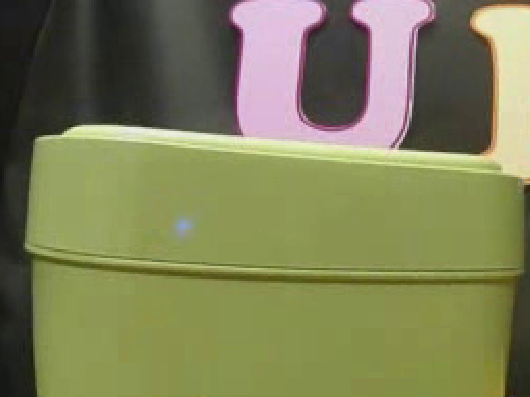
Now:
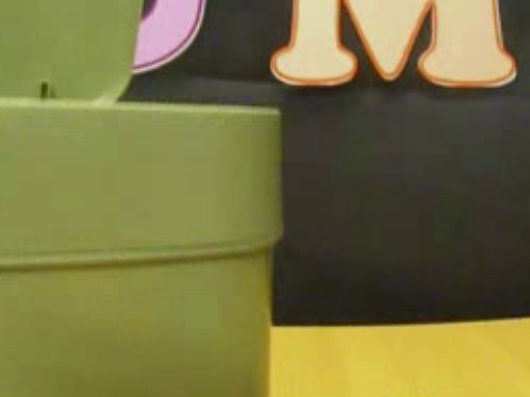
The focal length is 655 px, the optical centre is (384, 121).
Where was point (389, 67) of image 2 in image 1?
out of view
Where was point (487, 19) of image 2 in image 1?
out of view
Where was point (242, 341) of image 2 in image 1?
[493, 364]
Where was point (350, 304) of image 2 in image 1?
out of view
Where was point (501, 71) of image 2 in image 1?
out of view
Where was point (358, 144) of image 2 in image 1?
out of view
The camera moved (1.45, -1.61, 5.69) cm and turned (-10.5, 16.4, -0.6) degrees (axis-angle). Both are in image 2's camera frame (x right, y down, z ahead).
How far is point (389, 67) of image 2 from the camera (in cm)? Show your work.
Same point in image 1: out of view, so can't triangulate
Depth ~ 84.8 cm
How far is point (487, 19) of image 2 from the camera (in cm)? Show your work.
Same point in image 1: out of view, so can't triangulate
Depth ~ 87.9 cm
